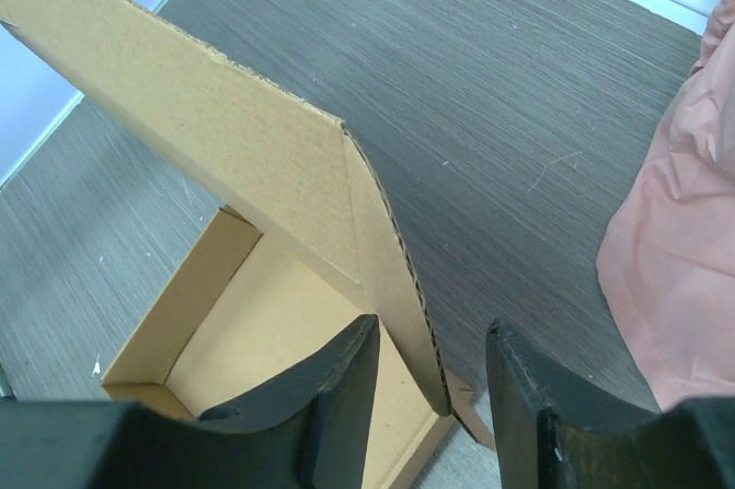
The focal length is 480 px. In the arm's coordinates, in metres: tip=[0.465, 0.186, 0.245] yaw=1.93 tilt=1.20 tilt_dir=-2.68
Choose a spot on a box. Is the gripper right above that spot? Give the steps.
Box: pixel (310, 289)
Where the gripper would land: (429, 325)
Offset right in the image: about -0.180 m
Offset up in the image: about 0.085 m
Image right, in the arm's axes = (cos(yaw), sin(yaw)) = (cos(1.93), sin(1.93)) = (-0.352, 0.936)
Image up, in the arm's axes = (-sin(yaw), cos(yaw)) = (-0.936, -0.352)
Move = offset right * image right + offset up * image up = -0.180 * (-0.352, 0.936) + 0.085 * (-0.936, -0.352) = (-0.016, -0.198) m
Target = tip + move = (0.465, 0.186) + (-0.016, -0.198) = (0.449, -0.012) m
Length of the move = sqrt((-0.016)^2 + (-0.198)^2) = 0.199 m
Lined up (within 0.02 m)? 0.199 >= 0.02, so no
